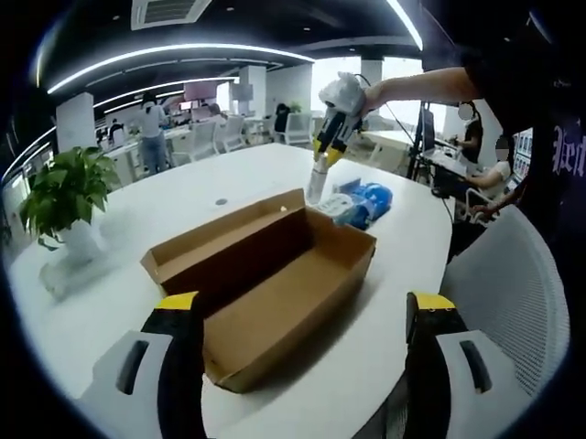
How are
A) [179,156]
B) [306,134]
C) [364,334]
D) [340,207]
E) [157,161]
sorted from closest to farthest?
[364,334]
[340,207]
[179,156]
[157,161]
[306,134]

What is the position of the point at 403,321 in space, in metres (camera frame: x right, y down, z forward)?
(0.163, 0.174, 0.243)

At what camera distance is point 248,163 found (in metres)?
0.902

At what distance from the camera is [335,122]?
0.373 metres

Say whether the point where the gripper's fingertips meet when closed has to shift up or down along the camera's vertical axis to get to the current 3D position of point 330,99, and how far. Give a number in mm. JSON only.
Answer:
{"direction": "up", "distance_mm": 256}

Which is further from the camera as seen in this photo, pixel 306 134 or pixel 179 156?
pixel 306 134

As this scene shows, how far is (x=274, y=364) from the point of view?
178 mm

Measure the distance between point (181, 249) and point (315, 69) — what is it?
644.9 centimetres

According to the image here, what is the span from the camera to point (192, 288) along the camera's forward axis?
8.91 inches

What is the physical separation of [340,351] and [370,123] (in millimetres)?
4979

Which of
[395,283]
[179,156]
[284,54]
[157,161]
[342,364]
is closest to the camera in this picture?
[342,364]

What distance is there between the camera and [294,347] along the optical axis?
19.7cm

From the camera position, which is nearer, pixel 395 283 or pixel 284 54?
pixel 395 283

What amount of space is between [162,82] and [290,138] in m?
5.000

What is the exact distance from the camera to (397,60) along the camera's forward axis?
3427 millimetres

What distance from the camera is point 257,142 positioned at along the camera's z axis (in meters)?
3.491

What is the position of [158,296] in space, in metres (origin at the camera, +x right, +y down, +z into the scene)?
(-0.258, 0.152, 0.255)

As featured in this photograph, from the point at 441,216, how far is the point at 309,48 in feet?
19.145

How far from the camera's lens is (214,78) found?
16.353 ft

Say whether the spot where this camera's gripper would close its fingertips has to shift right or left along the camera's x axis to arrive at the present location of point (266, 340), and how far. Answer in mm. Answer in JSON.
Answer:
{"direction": "left", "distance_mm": 45}

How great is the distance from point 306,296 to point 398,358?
7.12 inches

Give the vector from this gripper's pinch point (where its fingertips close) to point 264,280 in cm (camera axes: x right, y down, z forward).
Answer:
(-6.2, 6.7, 19.3)

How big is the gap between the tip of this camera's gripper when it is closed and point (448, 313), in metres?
0.097

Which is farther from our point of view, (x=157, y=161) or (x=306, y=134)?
(x=306, y=134)

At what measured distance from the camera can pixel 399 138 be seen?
2127 millimetres

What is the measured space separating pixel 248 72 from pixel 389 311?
23.218ft

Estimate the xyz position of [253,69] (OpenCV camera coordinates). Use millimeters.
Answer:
(-1642, -4845, 5104)
